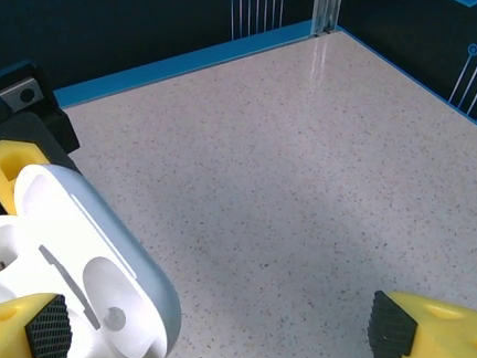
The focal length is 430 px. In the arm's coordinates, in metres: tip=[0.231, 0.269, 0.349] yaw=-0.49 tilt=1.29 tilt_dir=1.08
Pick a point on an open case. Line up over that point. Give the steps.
Open case: pixel (114, 265)
Going straight down, the gripper lands: below the picture
Gap right in the picture ≈ -0.024 m
Gap up in the picture ≈ 0.012 m
Picture right, in the arm's axes = (cos(yaw), sin(yaw)) = (cos(-0.49), sin(-0.49)) = (0.882, -0.471)
Picture up, in the arm's axes = (-sin(yaw), cos(yaw)) = (0.471, 0.882)
Move = gap right × picture right + gap up × picture up = -0.024 × (0.882, -0.471) + 0.012 × (0.471, 0.882) = (-0.016, 0.022) m
Target = tip + move = (0.231, 0.269) + (-0.016, 0.022) = (0.215, 0.291) m
Distance to move = √((-0.016)² + 0.022²) = 0.027 m
Already lined up (within 0.02 m)? 0.027 ≥ 0.02, so no
